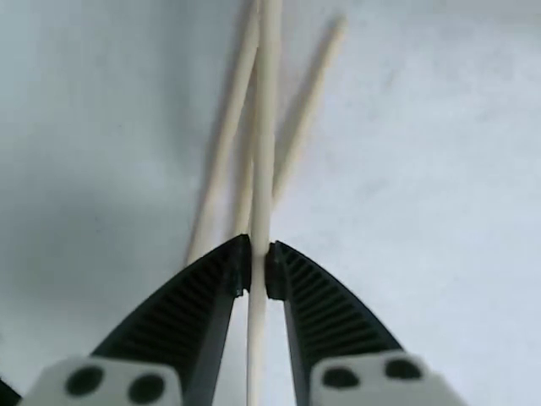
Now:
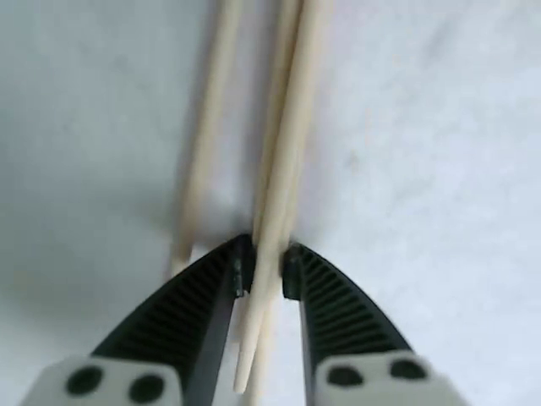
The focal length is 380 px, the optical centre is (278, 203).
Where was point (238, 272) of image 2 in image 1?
on the gripper
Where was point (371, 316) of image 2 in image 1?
on the gripper
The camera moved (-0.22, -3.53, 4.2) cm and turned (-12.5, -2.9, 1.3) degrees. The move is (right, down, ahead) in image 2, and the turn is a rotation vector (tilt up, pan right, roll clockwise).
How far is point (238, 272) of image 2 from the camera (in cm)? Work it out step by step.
Same point in image 1: it moves with the camera, so can't triangulate
Depth ≈ 12.3 cm
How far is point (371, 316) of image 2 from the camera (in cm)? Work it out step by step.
Same point in image 1: it moves with the camera, so can't triangulate
Depth ≈ 9.7 cm
